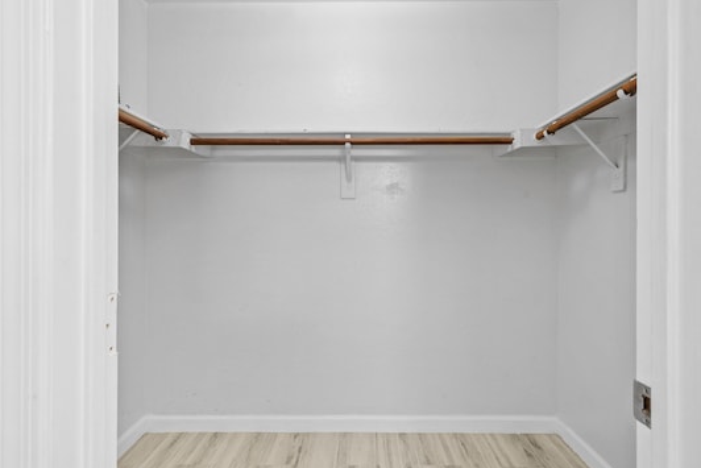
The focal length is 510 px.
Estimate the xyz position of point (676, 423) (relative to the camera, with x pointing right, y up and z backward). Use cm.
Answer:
(41, -24, -65)

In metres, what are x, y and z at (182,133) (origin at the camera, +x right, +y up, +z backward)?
(-0.76, 0.45, -2.31)

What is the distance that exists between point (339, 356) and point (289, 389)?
32cm

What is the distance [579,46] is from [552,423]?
191cm

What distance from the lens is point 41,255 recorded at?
0.54m

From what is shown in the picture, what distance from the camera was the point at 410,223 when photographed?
2.75m

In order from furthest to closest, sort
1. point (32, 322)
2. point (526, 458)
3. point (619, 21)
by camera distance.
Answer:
point (526, 458), point (619, 21), point (32, 322)

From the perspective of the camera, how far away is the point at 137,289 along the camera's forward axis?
2.64 meters

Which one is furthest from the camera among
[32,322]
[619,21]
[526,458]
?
[526,458]

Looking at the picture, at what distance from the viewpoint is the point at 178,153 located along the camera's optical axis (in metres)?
2.69

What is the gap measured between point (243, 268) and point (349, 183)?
2.39 feet

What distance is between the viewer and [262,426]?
2743 millimetres

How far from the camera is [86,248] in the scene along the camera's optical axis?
22.9 inches

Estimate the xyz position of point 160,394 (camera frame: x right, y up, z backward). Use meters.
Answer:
(-1.01, -0.86, -2.76)

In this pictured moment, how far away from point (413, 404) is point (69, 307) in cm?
242

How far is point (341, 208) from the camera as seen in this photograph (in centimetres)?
274

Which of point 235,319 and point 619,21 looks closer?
point 619,21

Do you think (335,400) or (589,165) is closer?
(589,165)

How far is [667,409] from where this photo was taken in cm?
66

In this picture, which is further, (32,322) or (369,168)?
(369,168)

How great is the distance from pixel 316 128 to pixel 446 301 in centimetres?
115

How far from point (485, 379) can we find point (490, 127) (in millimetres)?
1338

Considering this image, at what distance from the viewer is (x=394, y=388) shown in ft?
9.04
